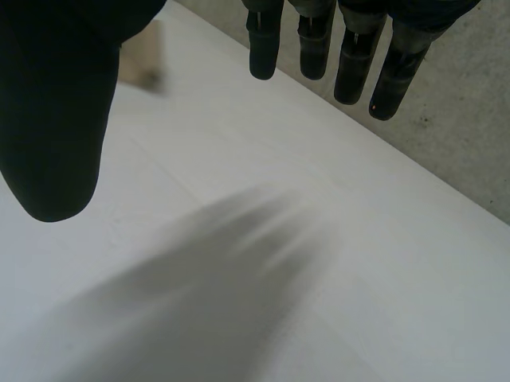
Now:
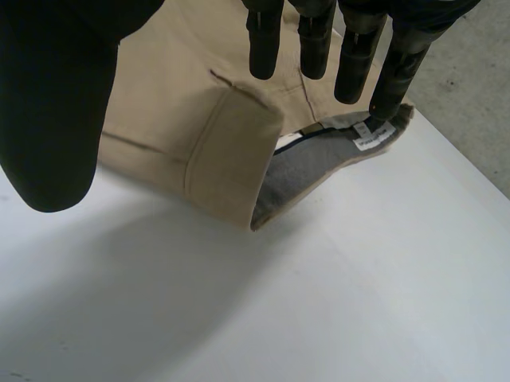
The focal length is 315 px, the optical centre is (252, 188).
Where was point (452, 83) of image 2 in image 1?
[425, 119]
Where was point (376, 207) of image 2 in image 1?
[387, 281]
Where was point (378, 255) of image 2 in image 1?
[406, 352]
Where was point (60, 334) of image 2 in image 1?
out of view
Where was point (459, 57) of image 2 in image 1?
[427, 94]
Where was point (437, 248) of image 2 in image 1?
[466, 317]
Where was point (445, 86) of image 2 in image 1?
[420, 123]
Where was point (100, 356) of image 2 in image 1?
out of view
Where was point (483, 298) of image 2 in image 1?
out of view
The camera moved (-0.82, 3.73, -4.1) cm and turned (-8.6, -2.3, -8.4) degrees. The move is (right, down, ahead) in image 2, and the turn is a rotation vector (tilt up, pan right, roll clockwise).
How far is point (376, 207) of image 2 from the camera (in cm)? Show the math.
In image 1: (387, 281)
Lens distortion: small
Without the rotation = (387, 281) rotated by (8.6, 2.3, 8.4) degrees = (385, 252)
Parallax in y = 252 - 207 = 45 px
Pixels from centre = 252 - 188 = 64 px
Depth = (focal length × move down - pixels from centre × move ahead) / parallax = (315 × 3.73 - 64 × (-4.1)) / 45 = (1174.95 - (-262.4)) / 45 = 1437.35 / 45 = 31.9 cm
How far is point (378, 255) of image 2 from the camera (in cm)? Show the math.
In image 1: (406, 352)
Lens distortion: small
Without the rotation = (406, 352) rotated by (8.6, 2.3, 8.4) degrees = (390, 318)
Parallax in y = 318 - 255 = 63 px
Pixels from centre = 318 - 188 = 130 px
Depth = (focal length × move down - pixels from centre × move ahead) / parallax = (315 × 3.73 - 130 × (-4.1)) / 63 = (1174.95 - (-533)) / 63 = 1707.95 / 63 = 27.1 cm
